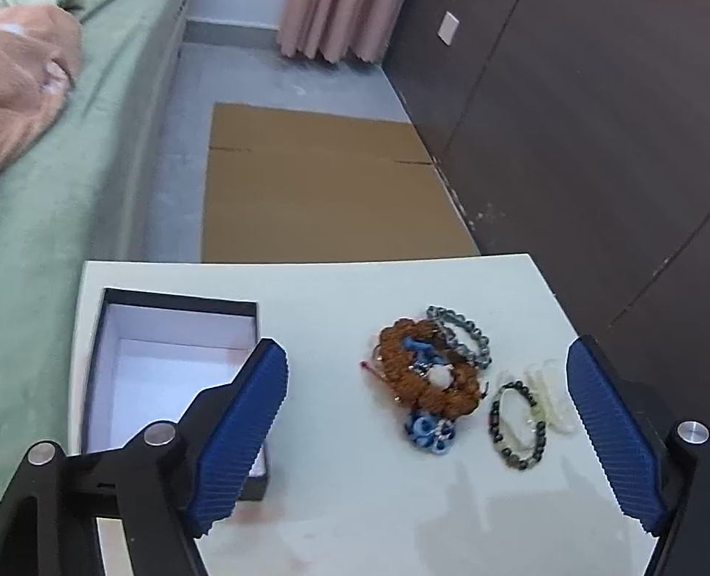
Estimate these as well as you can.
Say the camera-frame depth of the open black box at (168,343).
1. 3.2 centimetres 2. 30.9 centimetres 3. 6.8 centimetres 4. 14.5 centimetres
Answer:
2
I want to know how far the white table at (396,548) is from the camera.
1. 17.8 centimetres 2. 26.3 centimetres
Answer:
2
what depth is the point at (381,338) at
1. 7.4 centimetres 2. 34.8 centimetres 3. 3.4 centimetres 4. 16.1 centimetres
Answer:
2
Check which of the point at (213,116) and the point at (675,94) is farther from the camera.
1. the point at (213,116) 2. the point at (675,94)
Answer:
1
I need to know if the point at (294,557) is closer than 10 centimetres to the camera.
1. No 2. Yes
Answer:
1
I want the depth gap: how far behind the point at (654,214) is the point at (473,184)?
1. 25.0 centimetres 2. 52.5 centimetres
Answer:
2
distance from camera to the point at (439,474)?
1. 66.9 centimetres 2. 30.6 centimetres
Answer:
2
